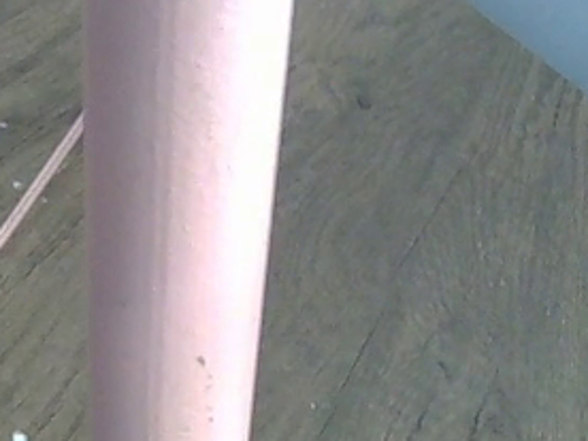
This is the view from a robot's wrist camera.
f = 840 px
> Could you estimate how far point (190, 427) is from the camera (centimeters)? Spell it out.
six centimetres
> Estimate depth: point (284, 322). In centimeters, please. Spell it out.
thirty-five centimetres
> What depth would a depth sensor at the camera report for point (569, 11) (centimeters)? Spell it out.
sixty-two centimetres
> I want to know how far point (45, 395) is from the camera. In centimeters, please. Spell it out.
twenty-seven centimetres
